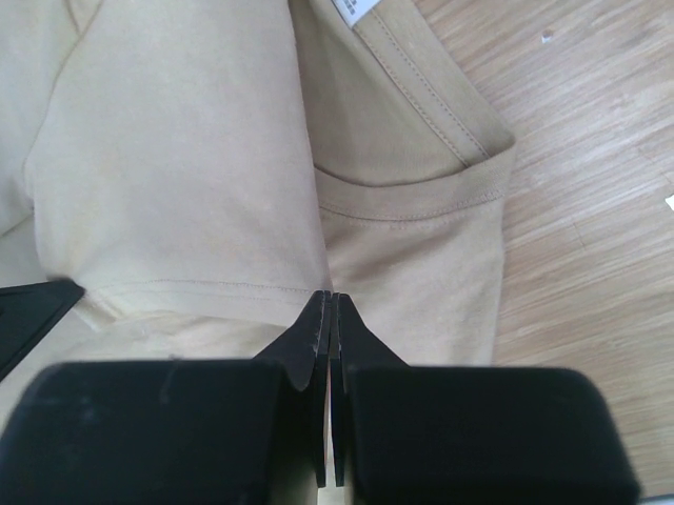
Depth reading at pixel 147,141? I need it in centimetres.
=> 20.8 cm.
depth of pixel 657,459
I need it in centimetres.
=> 21.5 cm.
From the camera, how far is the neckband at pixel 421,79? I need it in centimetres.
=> 17.6 cm.
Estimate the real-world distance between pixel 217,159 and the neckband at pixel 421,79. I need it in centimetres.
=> 10.2 cm.
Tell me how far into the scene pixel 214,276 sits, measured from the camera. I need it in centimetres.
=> 21.8 cm.
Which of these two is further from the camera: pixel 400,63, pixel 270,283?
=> Pixel 270,283.
